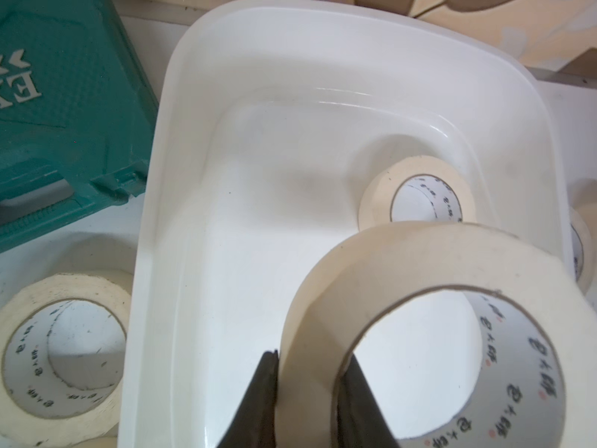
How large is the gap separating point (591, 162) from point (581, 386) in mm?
417

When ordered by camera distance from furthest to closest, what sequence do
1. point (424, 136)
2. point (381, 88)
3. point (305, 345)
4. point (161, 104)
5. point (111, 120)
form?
point (424, 136)
point (381, 88)
point (111, 120)
point (161, 104)
point (305, 345)

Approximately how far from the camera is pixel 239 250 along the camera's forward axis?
0.247m

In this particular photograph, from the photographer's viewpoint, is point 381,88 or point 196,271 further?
point 381,88

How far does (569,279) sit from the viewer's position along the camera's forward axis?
0.236 ft

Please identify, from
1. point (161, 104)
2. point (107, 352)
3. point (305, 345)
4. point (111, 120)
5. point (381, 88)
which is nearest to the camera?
point (305, 345)

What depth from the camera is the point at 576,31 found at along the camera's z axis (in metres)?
0.290

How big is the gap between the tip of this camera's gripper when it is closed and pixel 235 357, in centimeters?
17.1

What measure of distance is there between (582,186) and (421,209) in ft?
0.793

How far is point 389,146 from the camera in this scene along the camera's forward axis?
0.909 ft

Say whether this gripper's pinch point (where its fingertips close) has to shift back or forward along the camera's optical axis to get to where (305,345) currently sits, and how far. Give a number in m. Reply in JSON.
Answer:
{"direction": "back", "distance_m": 0.026}

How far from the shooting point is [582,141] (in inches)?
12.59

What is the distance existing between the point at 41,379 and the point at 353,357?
267 millimetres

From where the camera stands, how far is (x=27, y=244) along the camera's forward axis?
0.740 feet

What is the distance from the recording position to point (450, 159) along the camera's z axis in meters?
0.285

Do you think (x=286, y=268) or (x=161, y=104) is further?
(x=286, y=268)

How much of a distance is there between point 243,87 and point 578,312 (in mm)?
262

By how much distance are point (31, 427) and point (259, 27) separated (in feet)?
1.046

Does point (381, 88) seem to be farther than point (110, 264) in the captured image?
Yes

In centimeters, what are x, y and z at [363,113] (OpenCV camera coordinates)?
(7.4, -11.5, 27.5)

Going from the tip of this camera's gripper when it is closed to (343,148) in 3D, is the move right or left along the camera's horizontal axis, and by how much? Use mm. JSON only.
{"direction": "right", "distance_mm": 45}

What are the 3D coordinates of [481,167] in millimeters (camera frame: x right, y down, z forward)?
(207, -60, 273)

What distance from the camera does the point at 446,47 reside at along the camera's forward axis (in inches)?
8.21

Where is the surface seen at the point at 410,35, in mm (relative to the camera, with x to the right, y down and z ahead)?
(94, -147, 203)

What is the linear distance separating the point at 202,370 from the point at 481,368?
22.1cm

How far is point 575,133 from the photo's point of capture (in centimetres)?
31.9

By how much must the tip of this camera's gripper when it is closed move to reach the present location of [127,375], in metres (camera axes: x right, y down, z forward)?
(-0.101, 0.030, 0.051)
